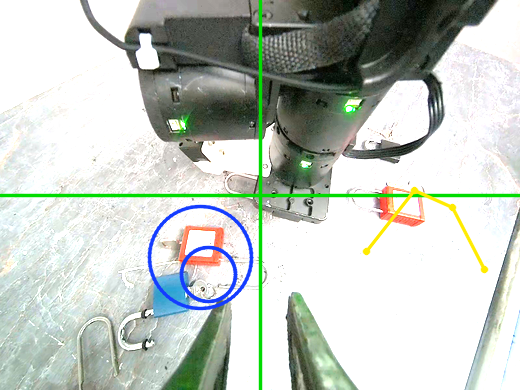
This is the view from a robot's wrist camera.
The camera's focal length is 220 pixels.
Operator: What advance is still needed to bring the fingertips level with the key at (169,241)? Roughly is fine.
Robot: 15 cm.
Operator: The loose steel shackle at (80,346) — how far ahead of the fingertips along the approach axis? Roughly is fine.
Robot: 7 cm.
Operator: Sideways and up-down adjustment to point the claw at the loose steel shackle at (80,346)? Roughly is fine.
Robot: Left: 18 cm, down: 15 cm.
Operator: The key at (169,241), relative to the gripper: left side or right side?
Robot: Left.
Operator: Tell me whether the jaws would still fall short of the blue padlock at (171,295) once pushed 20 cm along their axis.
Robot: No.
